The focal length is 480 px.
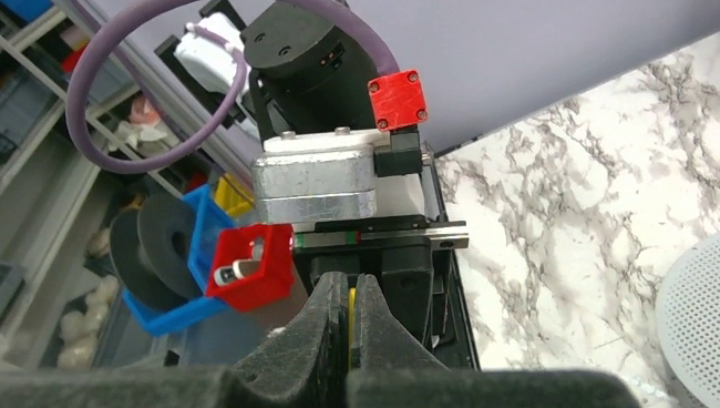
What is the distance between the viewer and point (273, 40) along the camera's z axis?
0.232m

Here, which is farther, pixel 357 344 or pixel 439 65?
pixel 439 65

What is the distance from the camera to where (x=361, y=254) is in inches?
8.03

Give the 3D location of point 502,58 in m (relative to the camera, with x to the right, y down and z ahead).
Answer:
(0.221, -0.225, 0.745)

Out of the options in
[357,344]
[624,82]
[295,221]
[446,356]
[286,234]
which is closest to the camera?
[357,344]

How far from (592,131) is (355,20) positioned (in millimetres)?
602

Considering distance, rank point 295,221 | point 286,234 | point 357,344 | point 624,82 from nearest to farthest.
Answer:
point 357,344, point 295,221, point 624,82, point 286,234

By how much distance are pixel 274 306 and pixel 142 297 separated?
0.217 meters

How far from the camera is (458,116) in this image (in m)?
0.816

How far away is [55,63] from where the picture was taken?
2161 mm

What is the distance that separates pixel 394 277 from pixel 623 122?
0.590m

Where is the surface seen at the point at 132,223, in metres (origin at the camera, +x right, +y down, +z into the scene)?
(-0.369, 0.032, 0.786)

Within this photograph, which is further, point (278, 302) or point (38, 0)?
point (38, 0)

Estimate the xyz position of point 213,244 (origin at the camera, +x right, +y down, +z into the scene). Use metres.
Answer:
(-0.258, 0.072, 0.851)

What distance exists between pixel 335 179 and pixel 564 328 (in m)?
0.449

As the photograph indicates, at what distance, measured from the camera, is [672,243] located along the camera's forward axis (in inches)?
20.15

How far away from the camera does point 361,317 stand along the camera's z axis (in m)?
0.103

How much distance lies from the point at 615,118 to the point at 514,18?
20.4 centimetres

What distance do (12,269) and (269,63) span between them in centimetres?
198.3

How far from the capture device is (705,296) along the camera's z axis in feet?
1.315

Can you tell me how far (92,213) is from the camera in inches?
103.28

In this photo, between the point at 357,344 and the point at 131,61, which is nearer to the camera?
the point at 357,344

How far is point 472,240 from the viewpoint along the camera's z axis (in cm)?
66.1
